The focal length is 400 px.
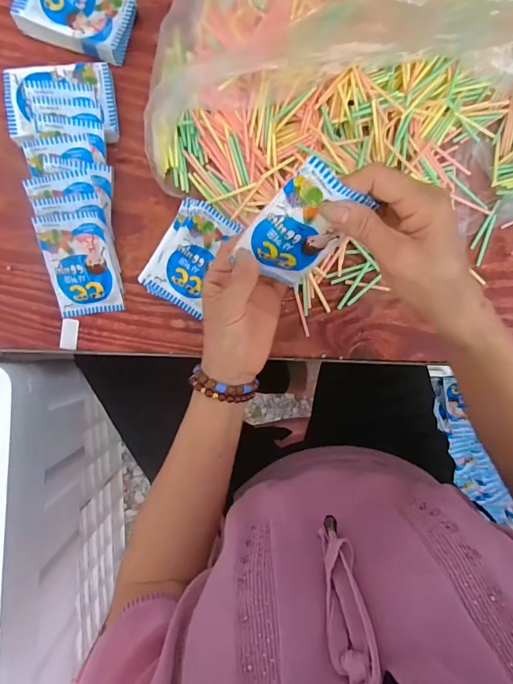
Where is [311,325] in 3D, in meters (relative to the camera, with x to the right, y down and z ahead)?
(0.061, -0.018, 0.440)

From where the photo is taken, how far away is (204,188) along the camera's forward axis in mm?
428

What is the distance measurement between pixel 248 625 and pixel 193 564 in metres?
0.154

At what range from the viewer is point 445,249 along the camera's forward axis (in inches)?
9.83

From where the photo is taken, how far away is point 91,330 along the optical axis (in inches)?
16.84

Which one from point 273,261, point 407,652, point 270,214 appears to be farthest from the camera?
point 273,261

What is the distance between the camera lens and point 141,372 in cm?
60.2

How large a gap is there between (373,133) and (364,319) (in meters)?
0.201

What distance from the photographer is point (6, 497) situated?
0.411m

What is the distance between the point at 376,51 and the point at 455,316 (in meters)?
0.240

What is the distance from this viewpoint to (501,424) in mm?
318

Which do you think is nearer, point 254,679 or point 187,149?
point 254,679

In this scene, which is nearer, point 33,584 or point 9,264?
point 9,264

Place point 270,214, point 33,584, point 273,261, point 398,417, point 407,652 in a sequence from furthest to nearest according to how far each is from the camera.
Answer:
1. point 398,417
2. point 33,584
3. point 273,261
4. point 270,214
5. point 407,652

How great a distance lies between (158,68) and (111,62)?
6.7 cm

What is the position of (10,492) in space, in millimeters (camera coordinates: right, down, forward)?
(-258, 158, 414)

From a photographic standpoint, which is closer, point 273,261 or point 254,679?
point 254,679

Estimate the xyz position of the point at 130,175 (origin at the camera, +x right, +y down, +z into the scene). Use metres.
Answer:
(-0.134, -0.178, 0.422)

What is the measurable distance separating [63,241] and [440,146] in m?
0.418

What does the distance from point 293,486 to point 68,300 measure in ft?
0.977

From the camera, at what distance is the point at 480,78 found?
0.424m

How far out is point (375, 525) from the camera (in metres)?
0.271

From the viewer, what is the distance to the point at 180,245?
409 mm
